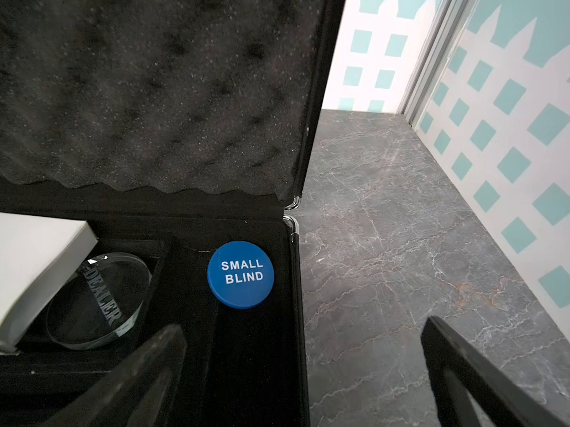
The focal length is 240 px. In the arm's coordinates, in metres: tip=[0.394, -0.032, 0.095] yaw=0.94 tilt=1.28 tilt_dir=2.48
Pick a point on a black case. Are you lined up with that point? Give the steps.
Black case: pixel (243, 377)
Spot straight below the gripper: (289, 380)
Error right in the picture ≈ -0.026 m
Error up in the picture ≈ 0.002 m
Picture right, in the arm's axes = (cos(yaw), sin(yaw)) = (cos(0.94), sin(0.94)) = (0.590, 0.808)
Picture up, in the arm's axes = (-sin(yaw), cos(yaw)) = (-0.808, 0.590)
Move = error right × picture right + error up × picture up = -0.026 × (0.590, 0.808) + 0.002 × (-0.808, 0.590) = (-0.017, -0.020) m
Target = tip + move = (0.394, -0.032) + (-0.017, -0.020) = (0.377, -0.052) m
Length of the move = √((-0.017)² + (-0.020)²) = 0.026 m
Lined up (within 0.02 m)? 0.026 ≥ 0.02, so no
